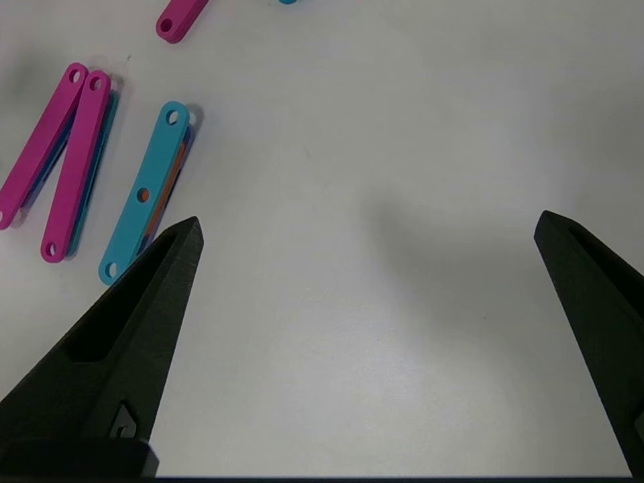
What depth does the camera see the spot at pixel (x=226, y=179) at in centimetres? Approx. 26.2 cm
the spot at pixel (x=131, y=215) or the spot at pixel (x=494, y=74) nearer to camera The spot at pixel (x=494, y=74)
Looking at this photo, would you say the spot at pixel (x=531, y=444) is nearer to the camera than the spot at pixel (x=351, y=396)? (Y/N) Y
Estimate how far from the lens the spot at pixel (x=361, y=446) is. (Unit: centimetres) Approx. 21.6 cm
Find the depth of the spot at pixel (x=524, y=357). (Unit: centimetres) Approx. 19.7 cm
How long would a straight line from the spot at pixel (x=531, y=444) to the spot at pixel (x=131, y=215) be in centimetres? Approx. 24.8 cm
